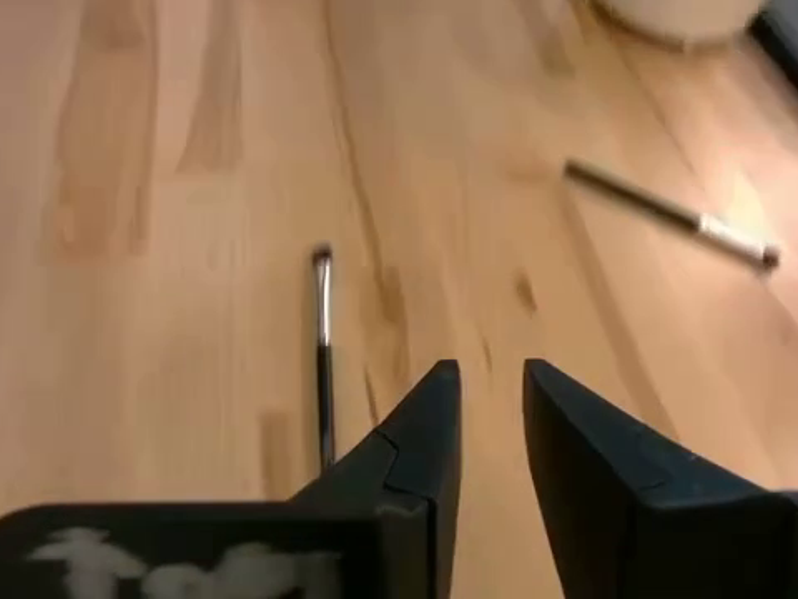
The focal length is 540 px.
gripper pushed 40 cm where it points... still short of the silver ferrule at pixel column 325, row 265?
No.
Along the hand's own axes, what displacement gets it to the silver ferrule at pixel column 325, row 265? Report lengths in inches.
You'd move 2.7 in to the left, 0.8 in down and 5.7 in forward.
